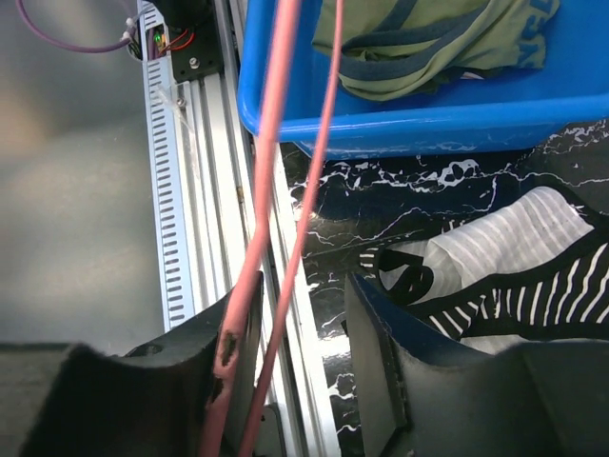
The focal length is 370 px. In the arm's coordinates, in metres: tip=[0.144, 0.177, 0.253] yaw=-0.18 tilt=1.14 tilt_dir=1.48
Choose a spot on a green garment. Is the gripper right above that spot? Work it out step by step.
Green garment: pixel (404, 47)
Spot straight below the gripper: (355, 311)
Error right in the picture: about 0.065 m
Error up in the picture: about 0.250 m
Picture right, in the arm's axes = (cos(yaw), sin(yaw)) = (cos(-0.18), sin(-0.18)) = (0.984, -0.179)
Picture up, in the arm's axes = (-sin(yaw), cos(yaw)) = (0.179, 0.984)
Move = error right * picture right + error up * picture up = 0.065 * (0.984, -0.179) + 0.250 * (0.179, 0.984) = (0.109, 0.234) m
Target = tip + move = (0.144, 0.177) + (0.109, 0.234) = (0.253, 0.411) m
Length of the move = sqrt(0.109^2 + 0.234^2) = 0.258 m
Lined up (within 0.02 m)? 0.258 >= 0.02, so no
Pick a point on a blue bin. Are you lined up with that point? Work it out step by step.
Blue bin: pixel (508, 111)
Spot straight below the gripper: (355, 311)
Error right in the picture: about 0.126 m
Error up in the picture: about 0.131 m
Picture right, in the arm's axes = (cos(yaw), sin(yaw)) = (cos(-0.18), sin(-0.18)) = (0.984, -0.179)
Picture up, in the arm's axes = (-sin(yaw), cos(yaw)) = (0.179, 0.984)
Move = error right * picture right + error up * picture up = 0.126 * (0.984, -0.179) + 0.131 * (0.179, 0.984) = (0.147, 0.106) m
Target = tip + move = (0.144, 0.177) + (0.147, 0.106) = (0.291, 0.283) m
Length of the move = sqrt(0.147^2 + 0.106^2) = 0.181 m
Lined up (within 0.02 m)? 0.181 >= 0.02, so no
